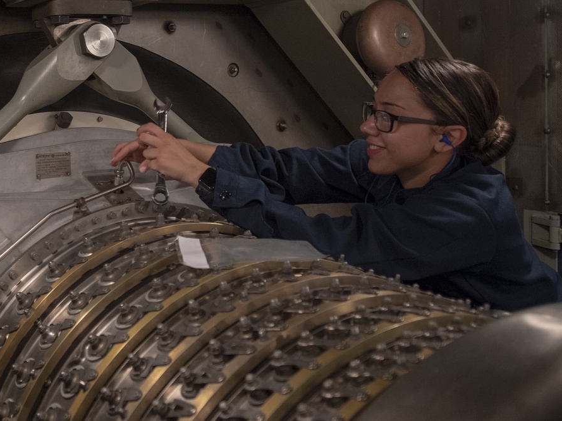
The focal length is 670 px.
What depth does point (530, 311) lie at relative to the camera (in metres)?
0.61

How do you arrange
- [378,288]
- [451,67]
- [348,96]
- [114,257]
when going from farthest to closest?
1. [348,96]
2. [451,67]
3. [114,257]
4. [378,288]

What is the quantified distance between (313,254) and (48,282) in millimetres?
405

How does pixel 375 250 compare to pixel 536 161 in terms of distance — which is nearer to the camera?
pixel 375 250

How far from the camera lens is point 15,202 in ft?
3.76

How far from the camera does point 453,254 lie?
3.92 ft

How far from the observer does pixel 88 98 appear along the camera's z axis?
4.97ft

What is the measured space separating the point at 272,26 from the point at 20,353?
1058 millimetres

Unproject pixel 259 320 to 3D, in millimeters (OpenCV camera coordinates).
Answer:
(-25, 131, 799)

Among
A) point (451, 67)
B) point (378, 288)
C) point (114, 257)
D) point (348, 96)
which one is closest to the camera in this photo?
point (378, 288)

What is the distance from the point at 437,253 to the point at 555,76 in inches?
32.4

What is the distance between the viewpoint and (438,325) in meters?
0.78

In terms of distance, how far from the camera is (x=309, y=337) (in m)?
0.73

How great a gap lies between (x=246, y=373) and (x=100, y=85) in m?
0.85

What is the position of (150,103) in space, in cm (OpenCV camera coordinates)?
(-28, -23, 143)

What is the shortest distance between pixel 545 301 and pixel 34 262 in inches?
38.1

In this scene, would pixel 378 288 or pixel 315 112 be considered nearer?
pixel 378 288

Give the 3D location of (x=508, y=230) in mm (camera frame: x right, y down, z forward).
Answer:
(421, 37, 1252)

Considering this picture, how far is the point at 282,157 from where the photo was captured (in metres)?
1.49

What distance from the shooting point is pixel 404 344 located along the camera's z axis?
0.70 m

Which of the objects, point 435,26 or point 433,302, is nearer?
point 433,302

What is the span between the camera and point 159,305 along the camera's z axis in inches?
34.4

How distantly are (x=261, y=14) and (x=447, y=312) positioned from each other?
1.08 m
